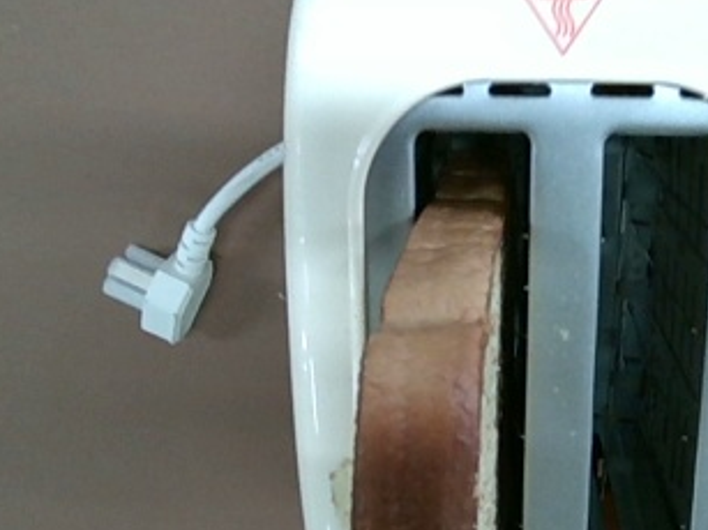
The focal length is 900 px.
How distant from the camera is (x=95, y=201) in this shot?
0.386 m

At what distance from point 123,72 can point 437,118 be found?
211mm

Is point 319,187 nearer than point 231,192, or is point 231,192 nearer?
point 319,187

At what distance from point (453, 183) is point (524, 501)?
0.263 feet

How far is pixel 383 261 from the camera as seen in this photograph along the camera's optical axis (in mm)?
204

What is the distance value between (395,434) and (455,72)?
8.5 cm

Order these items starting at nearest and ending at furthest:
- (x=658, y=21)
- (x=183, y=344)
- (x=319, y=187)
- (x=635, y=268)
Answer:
1. (x=658, y=21)
2. (x=319, y=187)
3. (x=635, y=268)
4. (x=183, y=344)

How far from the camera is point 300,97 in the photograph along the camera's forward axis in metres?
0.196

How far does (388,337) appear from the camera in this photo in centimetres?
14.6

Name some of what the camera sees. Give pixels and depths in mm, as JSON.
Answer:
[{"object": "bread slice", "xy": [432, 411], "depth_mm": 134}]

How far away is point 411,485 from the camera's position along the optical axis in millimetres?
134

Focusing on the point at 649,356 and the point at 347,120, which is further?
the point at 649,356

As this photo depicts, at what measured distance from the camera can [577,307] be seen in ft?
0.664

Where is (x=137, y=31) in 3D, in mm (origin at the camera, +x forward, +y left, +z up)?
(363, 84, 92)

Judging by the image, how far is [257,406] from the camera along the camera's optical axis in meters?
0.401

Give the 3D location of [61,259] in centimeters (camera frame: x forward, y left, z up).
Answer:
(39.6, 12.2, 0.3)

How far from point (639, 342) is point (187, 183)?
0.212 meters

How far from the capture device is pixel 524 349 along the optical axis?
0.221 meters
